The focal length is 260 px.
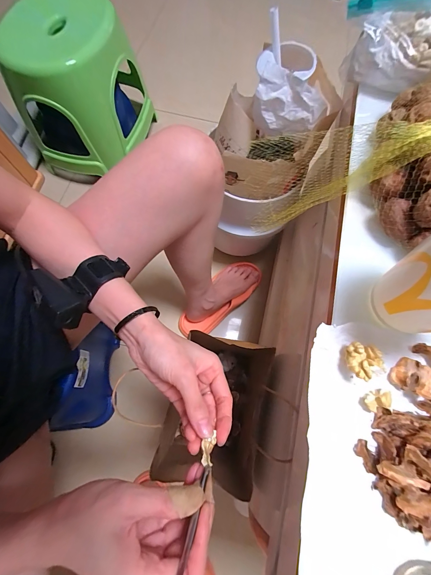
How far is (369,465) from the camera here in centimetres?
19.5

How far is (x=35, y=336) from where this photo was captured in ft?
1.195

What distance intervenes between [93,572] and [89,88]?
84.9 cm

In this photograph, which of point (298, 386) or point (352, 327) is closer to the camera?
point (352, 327)

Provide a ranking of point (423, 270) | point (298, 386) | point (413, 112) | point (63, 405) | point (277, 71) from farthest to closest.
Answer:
point (63, 405) → point (277, 71) → point (298, 386) → point (413, 112) → point (423, 270)

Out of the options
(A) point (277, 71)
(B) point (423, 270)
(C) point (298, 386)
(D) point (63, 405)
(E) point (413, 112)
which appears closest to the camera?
(B) point (423, 270)

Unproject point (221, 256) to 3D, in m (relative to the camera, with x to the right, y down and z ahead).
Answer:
(0.018, -0.089, 0.762)

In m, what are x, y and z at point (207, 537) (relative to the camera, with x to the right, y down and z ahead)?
(-0.006, 0.175, 0.183)

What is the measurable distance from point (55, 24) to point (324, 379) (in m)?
0.919

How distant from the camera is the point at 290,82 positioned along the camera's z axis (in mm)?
391

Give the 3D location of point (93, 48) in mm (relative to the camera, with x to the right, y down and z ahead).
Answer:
(-291, -571, 626)

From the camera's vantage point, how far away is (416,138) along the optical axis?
0.775 feet

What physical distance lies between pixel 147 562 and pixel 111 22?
0.952 m

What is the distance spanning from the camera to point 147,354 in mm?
250

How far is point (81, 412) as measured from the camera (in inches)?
22.35

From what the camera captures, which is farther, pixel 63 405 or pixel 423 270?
pixel 63 405

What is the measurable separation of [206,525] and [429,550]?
0.154 metres

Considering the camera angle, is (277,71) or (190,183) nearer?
(190,183)

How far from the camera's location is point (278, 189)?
47.2 cm

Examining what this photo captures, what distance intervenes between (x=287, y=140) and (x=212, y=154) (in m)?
0.192

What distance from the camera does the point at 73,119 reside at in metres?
0.644

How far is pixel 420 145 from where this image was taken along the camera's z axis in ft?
0.759

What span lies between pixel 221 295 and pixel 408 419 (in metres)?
0.480
